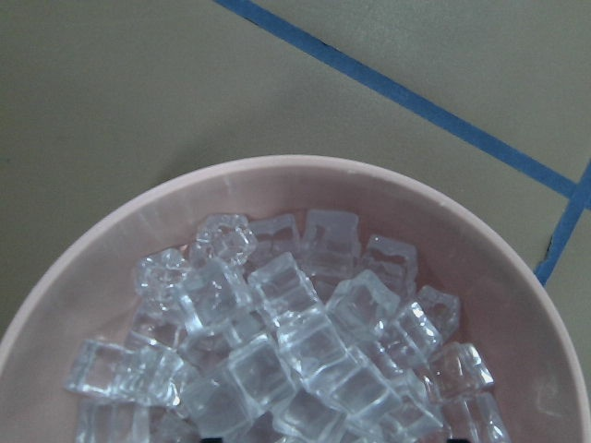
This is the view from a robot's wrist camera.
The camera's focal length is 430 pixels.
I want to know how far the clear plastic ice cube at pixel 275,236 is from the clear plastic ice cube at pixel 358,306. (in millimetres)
47 millimeters
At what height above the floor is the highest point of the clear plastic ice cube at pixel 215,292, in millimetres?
59 millimeters
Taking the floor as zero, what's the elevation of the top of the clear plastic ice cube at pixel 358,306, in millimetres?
58 millimeters
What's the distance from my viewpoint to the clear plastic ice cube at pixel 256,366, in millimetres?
175 millimeters
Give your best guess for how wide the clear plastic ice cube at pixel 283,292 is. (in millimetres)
21 millimeters
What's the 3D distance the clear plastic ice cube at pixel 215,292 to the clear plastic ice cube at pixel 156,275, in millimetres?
27 millimeters
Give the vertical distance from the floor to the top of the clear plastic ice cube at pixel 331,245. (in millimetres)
54 millimeters
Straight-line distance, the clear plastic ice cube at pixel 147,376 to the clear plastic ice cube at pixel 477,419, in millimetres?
142 millimeters
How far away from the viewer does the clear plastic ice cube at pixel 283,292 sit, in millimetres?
180 millimeters
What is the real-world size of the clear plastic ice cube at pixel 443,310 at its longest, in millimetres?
23 millimeters
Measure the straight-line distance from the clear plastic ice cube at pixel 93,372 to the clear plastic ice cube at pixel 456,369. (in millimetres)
153 millimeters
